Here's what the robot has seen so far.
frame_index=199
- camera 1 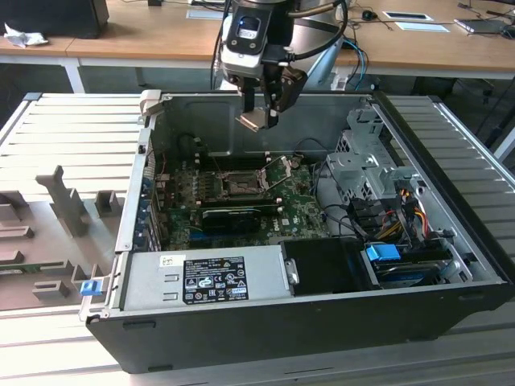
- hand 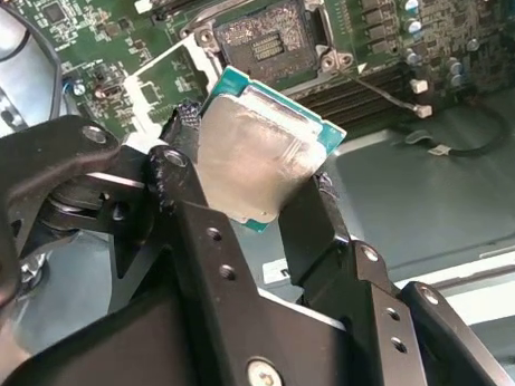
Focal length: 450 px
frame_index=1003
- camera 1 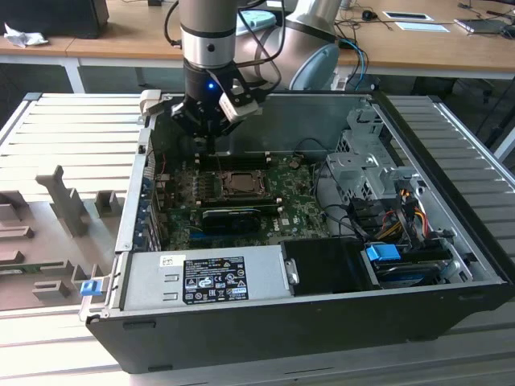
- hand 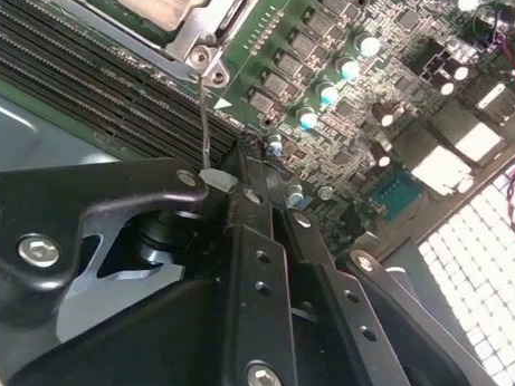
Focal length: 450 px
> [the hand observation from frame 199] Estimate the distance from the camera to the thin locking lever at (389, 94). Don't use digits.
Three hundred twenty-two millimetres.
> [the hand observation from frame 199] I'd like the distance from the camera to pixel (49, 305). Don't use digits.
Three hundred twelve millimetres.
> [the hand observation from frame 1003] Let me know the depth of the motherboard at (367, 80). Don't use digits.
Two hundred seven millimetres.
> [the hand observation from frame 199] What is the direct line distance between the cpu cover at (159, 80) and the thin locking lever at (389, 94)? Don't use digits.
One hundred sixty-three millimetres.
